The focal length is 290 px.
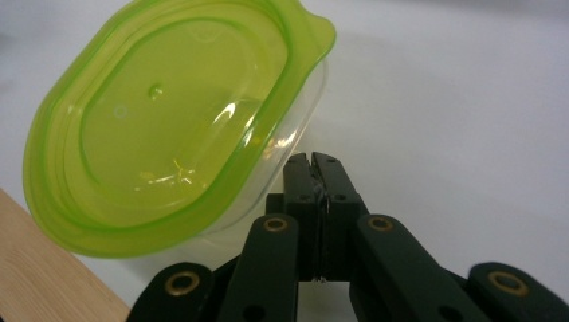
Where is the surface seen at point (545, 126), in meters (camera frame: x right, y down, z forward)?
(0.106, -0.014, 0.117)

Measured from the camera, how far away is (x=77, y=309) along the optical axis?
16.3 centimetres

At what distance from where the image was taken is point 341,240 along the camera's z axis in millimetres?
78

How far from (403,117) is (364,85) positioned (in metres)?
0.026

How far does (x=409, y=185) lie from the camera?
0.403 feet

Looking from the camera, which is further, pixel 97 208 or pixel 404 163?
pixel 97 208

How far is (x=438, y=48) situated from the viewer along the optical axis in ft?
0.466

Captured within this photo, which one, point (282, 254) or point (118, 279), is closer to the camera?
point (282, 254)

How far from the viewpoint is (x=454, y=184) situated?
118mm

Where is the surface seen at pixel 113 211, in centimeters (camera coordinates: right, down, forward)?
(-9.6, 2.9, 16.4)

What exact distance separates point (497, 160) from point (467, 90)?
0.035 meters

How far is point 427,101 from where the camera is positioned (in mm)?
134

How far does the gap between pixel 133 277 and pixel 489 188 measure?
6.47 inches

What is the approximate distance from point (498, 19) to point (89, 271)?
10.04 inches

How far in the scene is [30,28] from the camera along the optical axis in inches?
10.04

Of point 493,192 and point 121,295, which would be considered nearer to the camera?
point 493,192

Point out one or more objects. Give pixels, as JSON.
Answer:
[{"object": "lime-green lid", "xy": [167, 121]}]

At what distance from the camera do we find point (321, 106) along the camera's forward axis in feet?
0.485
